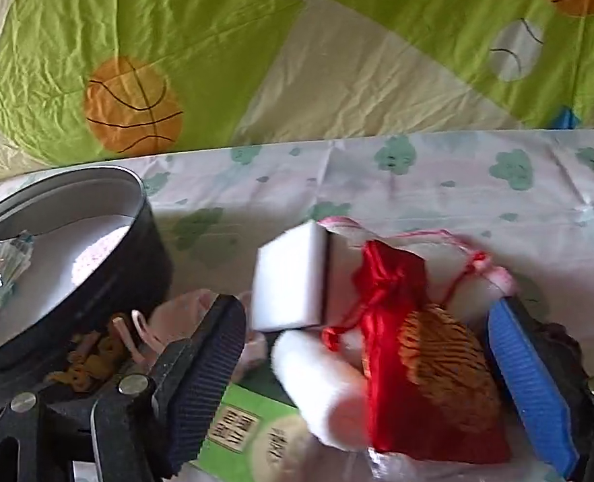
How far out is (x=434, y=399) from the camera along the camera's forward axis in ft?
0.437

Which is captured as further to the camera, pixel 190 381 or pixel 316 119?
pixel 316 119

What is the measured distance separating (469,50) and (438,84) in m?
0.051

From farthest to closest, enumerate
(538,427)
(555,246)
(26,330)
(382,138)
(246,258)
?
(382,138)
(246,258)
(555,246)
(26,330)
(538,427)

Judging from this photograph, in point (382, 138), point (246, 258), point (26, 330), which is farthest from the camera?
point (382, 138)

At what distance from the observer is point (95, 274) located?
235 millimetres

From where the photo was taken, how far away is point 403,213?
13.20 inches

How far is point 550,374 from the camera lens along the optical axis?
2.90 inches

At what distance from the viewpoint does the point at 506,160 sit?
365mm

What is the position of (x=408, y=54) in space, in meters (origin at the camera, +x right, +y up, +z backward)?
(0.115, 0.198, -0.395)

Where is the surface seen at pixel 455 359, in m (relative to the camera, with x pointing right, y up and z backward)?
(0.061, -0.049, -0.151)

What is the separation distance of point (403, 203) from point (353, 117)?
158 millimetres

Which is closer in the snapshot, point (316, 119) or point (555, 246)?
point (555, 246)

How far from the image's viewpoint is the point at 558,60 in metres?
0.346

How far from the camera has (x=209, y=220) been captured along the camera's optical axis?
385mm

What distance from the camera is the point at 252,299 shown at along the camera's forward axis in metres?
0.254

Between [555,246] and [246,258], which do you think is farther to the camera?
[246,258]

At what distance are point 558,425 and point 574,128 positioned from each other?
0.453m

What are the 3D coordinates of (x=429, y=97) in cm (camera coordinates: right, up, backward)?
(14.3, 15.7, -41.8)

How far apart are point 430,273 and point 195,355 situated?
16.5 cm

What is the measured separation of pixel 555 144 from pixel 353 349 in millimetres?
346

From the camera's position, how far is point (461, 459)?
13.6 cm

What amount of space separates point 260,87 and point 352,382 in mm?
374
